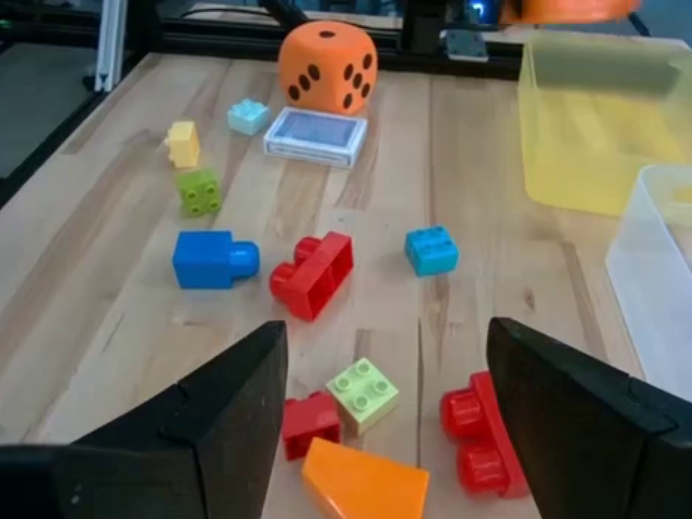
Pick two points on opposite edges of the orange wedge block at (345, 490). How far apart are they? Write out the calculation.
Actual span ≈ 6.0 cm
Edge pixels: (303, 478), (421, 512)
Span in pixels = √((421 - 303)² + (512 - 478)²) = 123 px
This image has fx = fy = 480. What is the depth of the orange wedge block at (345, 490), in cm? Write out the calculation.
Depth = focal length × actual span / span in pixels = 480 × 6.0 / 123 = 23.4 cm
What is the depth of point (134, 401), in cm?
29.8
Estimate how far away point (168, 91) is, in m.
0.57
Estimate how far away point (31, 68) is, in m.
2.74
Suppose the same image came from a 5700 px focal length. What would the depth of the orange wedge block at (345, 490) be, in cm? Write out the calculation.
Depth = focal length × actual span / span in pixels = 5700 × 6.0 / 123 = 278.0 cm
